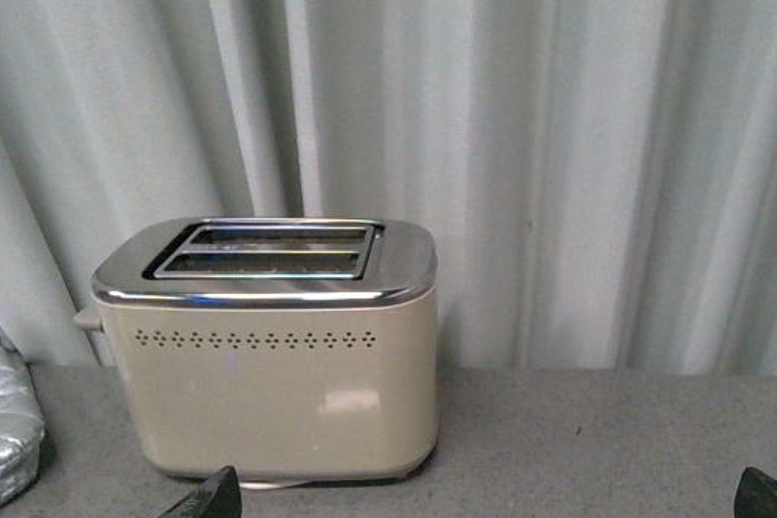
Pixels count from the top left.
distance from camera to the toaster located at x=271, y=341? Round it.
It's roughly 42 cm from the lens.
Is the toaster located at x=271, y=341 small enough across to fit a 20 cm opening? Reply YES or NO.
NO
